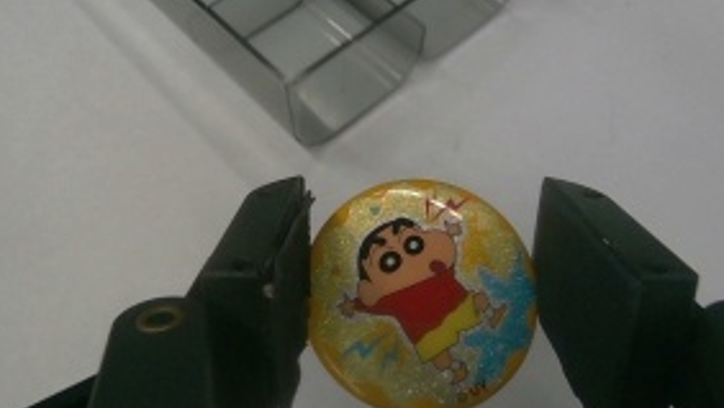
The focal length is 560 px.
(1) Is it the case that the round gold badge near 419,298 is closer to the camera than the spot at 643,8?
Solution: Yes
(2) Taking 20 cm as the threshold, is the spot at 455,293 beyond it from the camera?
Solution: No
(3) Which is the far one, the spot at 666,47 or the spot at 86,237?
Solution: The spot at 666,47
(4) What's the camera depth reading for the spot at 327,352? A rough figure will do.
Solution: 9 cm
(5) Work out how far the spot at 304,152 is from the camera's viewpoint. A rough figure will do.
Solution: 21 cm
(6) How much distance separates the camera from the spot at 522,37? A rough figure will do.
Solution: 23 cm
